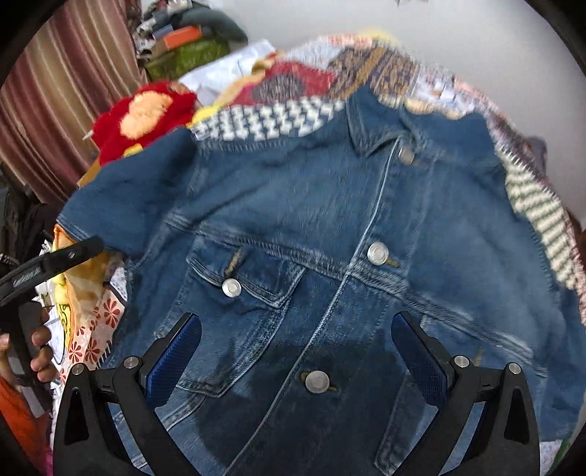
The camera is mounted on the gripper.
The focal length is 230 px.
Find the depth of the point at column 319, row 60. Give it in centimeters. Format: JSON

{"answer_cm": 38.0}

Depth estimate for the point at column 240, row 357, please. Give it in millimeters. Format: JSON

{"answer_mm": 153}

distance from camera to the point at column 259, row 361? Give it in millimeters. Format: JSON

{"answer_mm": 148}

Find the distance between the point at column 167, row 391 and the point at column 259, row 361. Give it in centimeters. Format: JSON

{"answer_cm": 9.0}

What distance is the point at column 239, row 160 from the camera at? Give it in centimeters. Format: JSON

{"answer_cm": 26.4}

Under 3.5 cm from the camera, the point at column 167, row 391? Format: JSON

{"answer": false}

